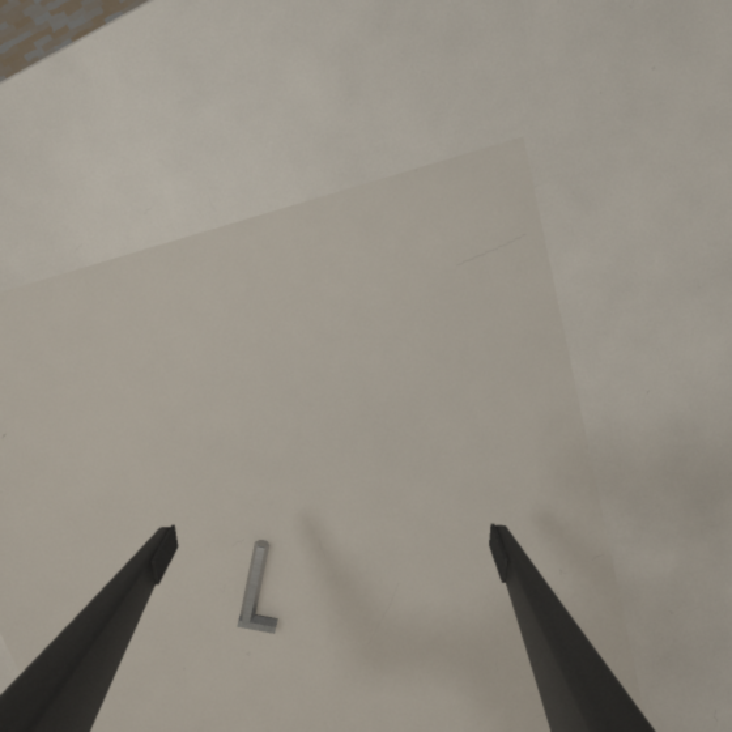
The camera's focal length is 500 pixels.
(1) How much is the distance from the hex key at <254, 592> to point <660, 17>?
Solution: 12.3 in.
(2) Who is nearer to the camera, point <107, 679> or the hex key at <254, 592>?
Solution: Point <107, 679>.
(3) Give me the range from the camera to point <702, 524>.
Solution: 9.9 in.
